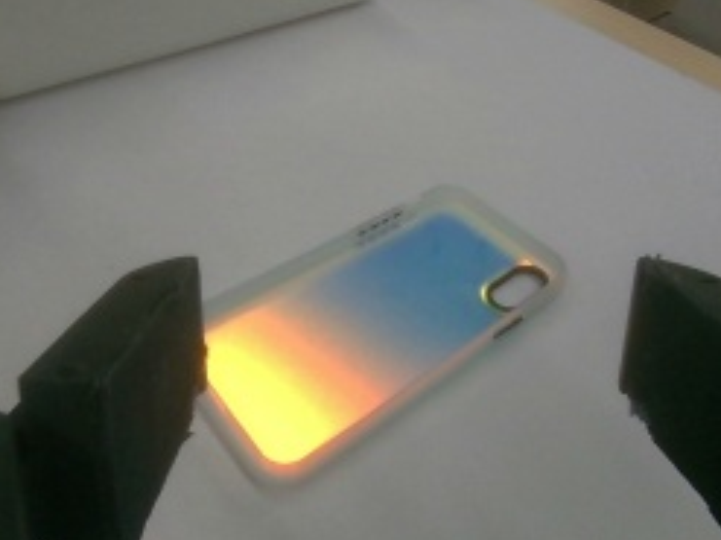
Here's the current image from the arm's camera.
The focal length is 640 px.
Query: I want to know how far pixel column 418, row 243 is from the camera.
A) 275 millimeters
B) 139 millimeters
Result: A
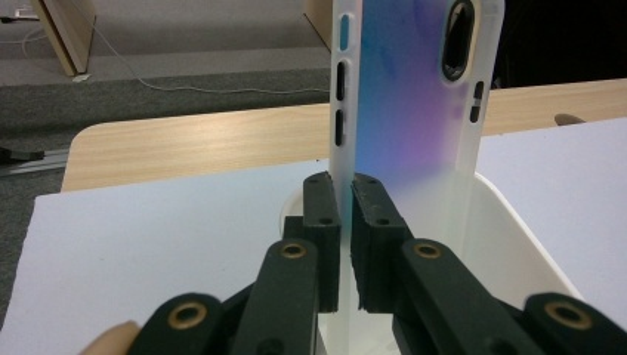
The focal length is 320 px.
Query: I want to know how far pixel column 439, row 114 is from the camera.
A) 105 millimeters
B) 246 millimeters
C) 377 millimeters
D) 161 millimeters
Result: D
